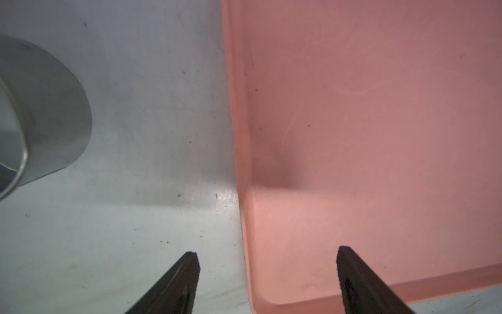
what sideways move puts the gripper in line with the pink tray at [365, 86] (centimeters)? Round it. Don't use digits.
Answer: seven centimetres right
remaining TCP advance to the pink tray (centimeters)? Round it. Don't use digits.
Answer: five centimetres
